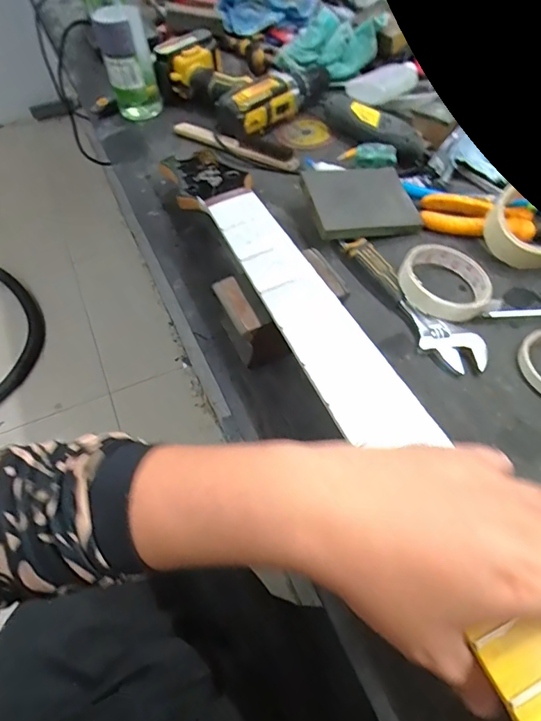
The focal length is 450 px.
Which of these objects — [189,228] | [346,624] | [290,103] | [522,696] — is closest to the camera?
[522,696]

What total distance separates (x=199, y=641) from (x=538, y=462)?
39.8 cm

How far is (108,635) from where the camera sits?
1.492ft

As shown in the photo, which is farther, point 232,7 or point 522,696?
point 232,7

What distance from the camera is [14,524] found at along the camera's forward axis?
24.9 centimetres

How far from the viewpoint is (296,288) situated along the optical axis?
1.219 feet

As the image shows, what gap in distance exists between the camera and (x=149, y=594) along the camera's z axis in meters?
0.523

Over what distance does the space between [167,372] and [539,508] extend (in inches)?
47.08

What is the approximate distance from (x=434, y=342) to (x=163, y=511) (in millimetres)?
284

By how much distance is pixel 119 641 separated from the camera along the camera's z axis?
1.490 feet

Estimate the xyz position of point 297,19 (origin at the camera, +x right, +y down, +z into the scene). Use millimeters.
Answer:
(51, -628, 820)

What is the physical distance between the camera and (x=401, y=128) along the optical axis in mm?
569

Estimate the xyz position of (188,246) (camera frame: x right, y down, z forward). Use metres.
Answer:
(-0.094, -0.130, 0.509)

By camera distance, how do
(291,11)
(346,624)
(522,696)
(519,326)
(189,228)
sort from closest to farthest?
(522,696) < (346,624) < (519,326) < (189,228) < (291,11)

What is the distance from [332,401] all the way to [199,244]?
28.9cm

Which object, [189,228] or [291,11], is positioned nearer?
[189,228]

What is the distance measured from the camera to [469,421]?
1.199 feet

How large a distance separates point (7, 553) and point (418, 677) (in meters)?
0.253

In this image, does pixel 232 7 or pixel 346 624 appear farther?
pixel 232 7

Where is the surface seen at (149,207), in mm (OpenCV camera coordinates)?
(-154, -195, 565)

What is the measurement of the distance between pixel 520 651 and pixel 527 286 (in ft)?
1.162

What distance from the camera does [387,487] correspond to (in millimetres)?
214

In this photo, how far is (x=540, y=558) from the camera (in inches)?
7.99
